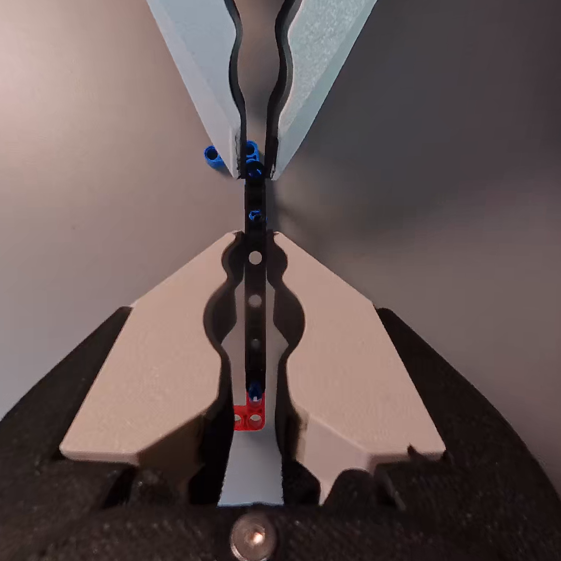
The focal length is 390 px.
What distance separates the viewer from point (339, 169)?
178mm

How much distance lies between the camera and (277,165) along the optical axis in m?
0.139

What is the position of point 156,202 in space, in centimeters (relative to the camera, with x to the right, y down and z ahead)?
(-5.7, -3.6, 17.1)

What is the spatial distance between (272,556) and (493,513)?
0.109 ft

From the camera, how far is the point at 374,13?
177 mm

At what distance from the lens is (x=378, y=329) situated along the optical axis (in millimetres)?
92

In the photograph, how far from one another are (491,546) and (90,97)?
0.655 feet

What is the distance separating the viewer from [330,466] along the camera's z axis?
71 mm

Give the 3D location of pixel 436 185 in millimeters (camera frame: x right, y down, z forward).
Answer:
(70, -44, 181)

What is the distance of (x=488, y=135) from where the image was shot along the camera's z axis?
18.2 centimetres

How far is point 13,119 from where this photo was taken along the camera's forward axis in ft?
0.542

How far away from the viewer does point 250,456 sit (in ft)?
0.580

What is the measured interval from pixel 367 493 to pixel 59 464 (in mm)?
48

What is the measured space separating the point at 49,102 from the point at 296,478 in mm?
202

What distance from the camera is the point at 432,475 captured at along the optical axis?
0.210 ft

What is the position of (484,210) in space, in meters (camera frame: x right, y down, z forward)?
(0.092, -0.032, 0.183)
